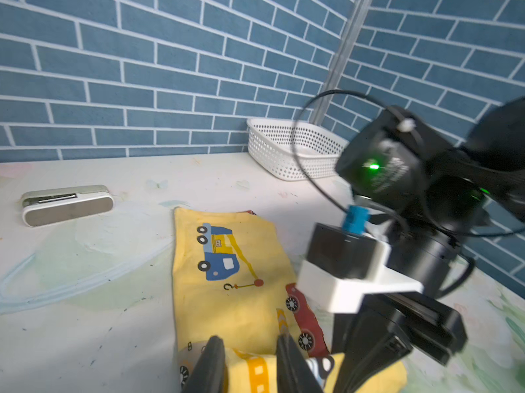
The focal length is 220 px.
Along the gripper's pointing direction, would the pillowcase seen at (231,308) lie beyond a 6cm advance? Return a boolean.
True
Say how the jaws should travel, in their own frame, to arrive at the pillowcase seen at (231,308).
Left by 0.023m, then down by 0.142m, then forward by 0.137m
